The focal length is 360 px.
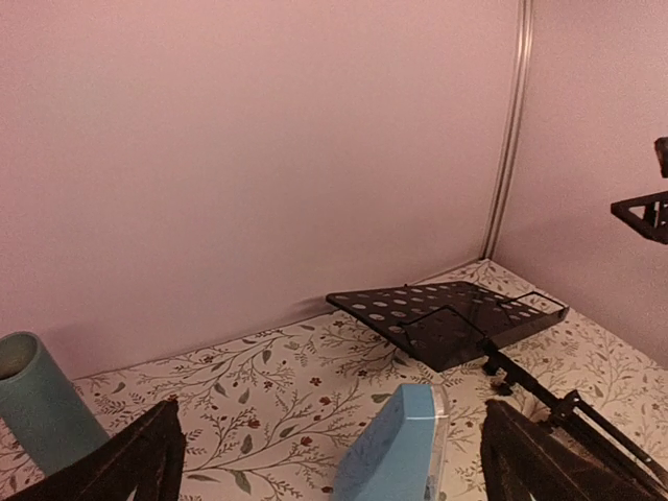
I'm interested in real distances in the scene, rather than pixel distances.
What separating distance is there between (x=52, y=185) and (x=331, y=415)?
47.2 cm

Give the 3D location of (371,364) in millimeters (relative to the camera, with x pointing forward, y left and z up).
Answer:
(545, -64, -190)

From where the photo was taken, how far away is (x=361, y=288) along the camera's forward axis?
71.0 centimetres

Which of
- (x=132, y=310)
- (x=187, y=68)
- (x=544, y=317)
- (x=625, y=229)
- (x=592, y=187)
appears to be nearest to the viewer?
(x=187, y=68)

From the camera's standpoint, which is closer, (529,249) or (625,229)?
(625,229)

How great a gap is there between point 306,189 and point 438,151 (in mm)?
305

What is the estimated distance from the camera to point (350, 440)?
1.353 ft

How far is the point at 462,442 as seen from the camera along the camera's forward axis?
40.8 centimetres

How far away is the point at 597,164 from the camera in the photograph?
0.62 meters

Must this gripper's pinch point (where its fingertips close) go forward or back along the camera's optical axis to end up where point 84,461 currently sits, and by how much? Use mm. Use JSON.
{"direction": "back", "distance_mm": 38}

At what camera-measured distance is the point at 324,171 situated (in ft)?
1.82

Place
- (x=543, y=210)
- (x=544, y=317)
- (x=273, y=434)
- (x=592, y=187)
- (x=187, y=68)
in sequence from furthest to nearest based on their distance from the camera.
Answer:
(x=543, y=210) → (x=592, y=187) → (x=544, y=317) → (x=273, y=434) → (x=187, y=68)

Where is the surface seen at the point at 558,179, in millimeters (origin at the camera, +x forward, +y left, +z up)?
(713, -538, 157)

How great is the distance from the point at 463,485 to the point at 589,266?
0.60 m

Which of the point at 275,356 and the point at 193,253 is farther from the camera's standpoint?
the point at 275,356

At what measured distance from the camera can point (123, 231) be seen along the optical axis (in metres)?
0.42

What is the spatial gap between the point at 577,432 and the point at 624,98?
0.65 m

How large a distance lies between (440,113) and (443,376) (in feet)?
1.58

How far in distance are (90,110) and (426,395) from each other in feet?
1.51

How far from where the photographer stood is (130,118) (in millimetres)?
369

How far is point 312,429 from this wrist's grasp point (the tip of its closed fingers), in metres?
0.38

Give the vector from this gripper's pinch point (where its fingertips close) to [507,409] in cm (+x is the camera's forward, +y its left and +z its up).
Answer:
(-1.1, -4.8, 0.7)

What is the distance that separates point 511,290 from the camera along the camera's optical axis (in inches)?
29.92

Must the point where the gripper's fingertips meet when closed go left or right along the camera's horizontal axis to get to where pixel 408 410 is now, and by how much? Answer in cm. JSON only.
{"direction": "right", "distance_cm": 5.7}

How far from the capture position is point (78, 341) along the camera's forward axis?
0.43 m

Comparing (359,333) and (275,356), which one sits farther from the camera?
(359,333)

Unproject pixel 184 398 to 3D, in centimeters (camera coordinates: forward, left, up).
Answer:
(44.9, 21.0, -21.8)
